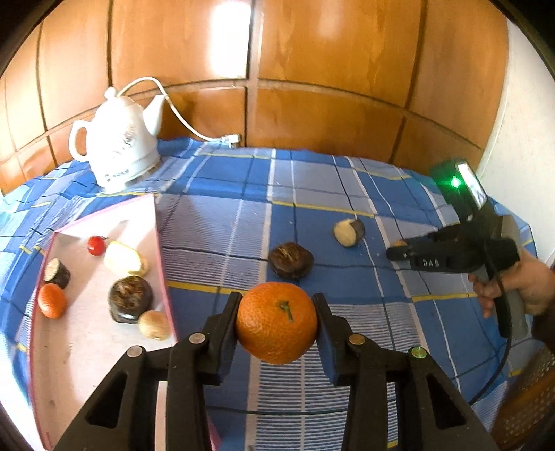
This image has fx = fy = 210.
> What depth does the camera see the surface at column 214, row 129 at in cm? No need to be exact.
45 centimetres.
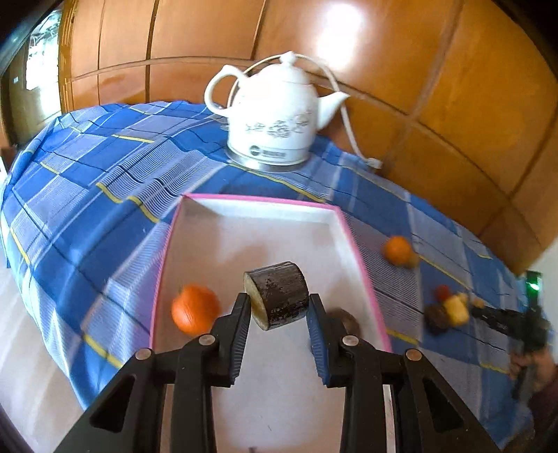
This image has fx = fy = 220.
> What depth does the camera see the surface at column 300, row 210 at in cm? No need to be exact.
26 centimetres.
